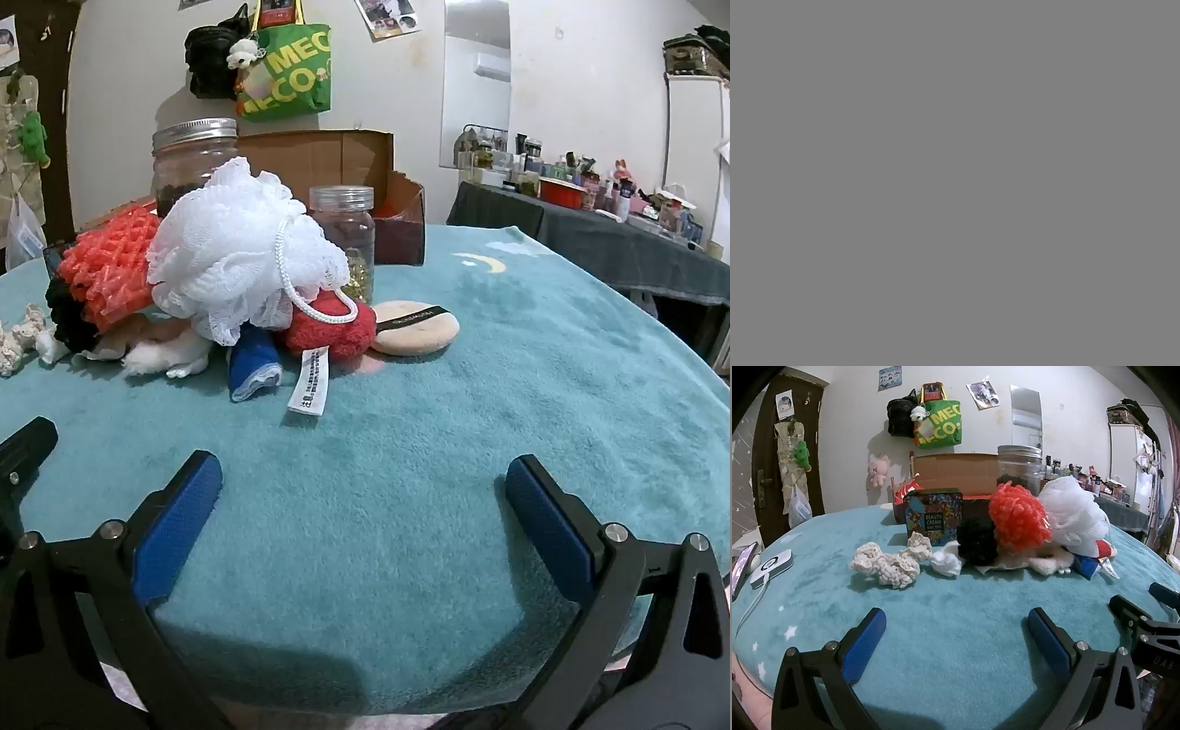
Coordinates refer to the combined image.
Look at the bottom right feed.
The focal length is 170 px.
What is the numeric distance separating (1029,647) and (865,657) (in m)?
0.10

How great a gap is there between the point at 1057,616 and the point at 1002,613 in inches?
1.71

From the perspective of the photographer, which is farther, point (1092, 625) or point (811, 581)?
point (811, 581)

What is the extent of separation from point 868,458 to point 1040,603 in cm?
153.2

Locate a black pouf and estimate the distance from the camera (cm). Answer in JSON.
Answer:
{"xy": [977, 541], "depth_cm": 14.1}

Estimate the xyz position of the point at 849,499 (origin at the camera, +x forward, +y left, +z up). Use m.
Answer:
(1.255, 0.956, 0.546)

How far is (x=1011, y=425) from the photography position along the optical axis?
103.3 centimetres

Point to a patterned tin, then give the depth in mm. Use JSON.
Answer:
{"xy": [934, 515], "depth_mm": 192}

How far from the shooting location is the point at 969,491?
0.51 metres

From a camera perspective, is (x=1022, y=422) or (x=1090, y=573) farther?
(x=1022, y=422)

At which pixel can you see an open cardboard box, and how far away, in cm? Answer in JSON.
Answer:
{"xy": [956, 474], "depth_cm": 47.9}

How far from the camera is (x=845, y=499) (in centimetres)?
125.0

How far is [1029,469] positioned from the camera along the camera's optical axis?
16.5 centimetres

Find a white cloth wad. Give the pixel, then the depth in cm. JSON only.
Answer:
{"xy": [946, 559], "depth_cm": 14.8}

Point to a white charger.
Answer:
[771,567]

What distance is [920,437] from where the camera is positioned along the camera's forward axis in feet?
3.07

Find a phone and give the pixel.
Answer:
[742, 566]

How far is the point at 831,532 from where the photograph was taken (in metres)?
0.29

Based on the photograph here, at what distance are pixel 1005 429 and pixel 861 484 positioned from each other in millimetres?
1291

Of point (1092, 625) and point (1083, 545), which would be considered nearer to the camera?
point (1092, 625)

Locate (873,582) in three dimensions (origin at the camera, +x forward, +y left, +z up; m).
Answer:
(0.145, 0.077, -0.021)

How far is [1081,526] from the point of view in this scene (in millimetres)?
127

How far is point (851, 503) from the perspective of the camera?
1.28 meters
